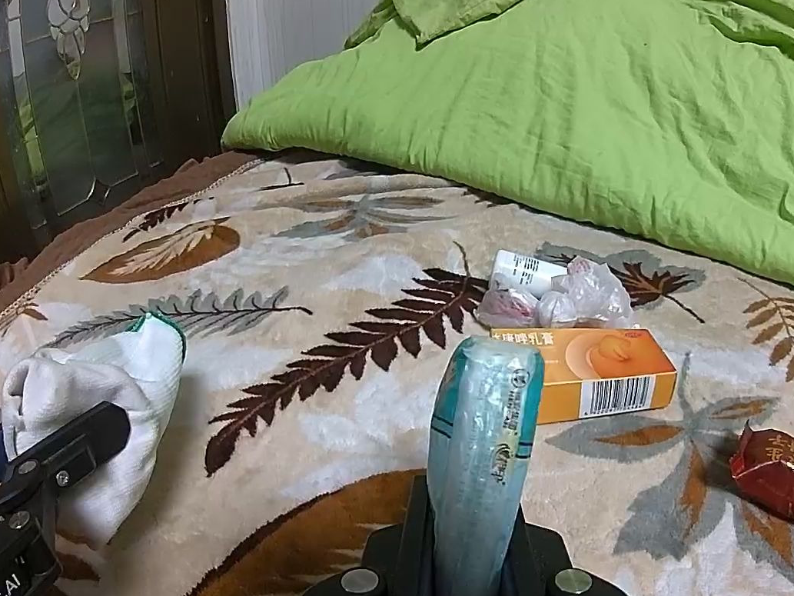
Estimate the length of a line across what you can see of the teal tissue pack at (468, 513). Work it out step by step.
True span ≈ 1.6 cm
Edges: (431, 508), (515, 520)
Apparent span = √((515 − 431)² + (520 − 508)²) = 85 px
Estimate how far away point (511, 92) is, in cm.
45.0
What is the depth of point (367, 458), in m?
0.215
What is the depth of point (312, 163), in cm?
55.0
